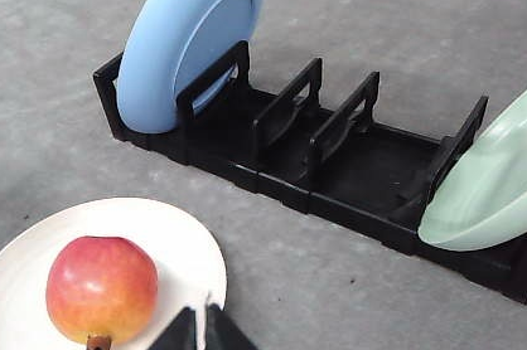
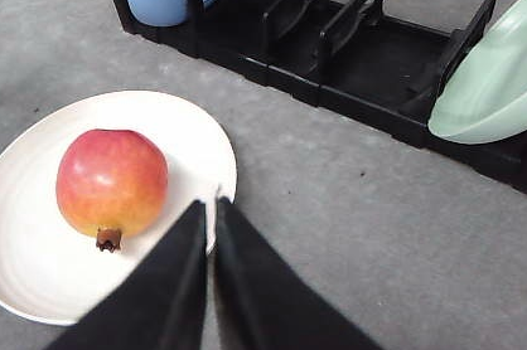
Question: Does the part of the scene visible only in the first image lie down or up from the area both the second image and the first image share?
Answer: Up.

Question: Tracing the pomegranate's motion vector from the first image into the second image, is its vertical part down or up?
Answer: Up.

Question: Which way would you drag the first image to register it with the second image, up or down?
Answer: Up.

